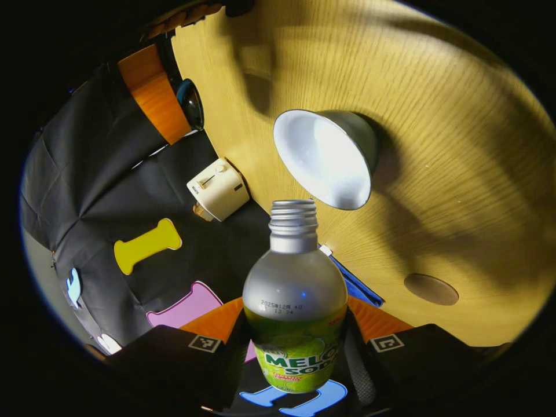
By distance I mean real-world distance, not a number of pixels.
Between the point at [179, 330] and the point at [251, 322], the distance is 42 mm.
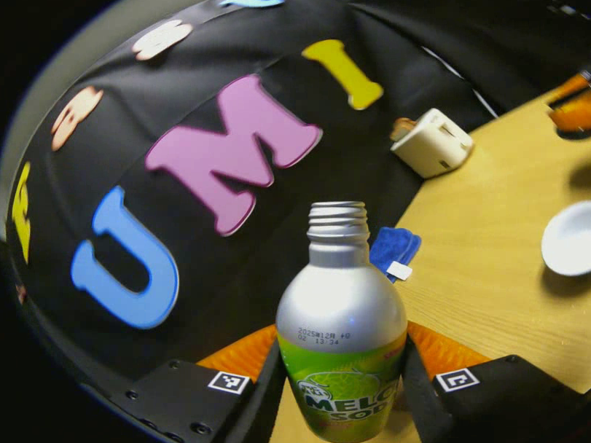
Between the point at [265, 124] and the point at [295, 175], the distance is 160 mm.
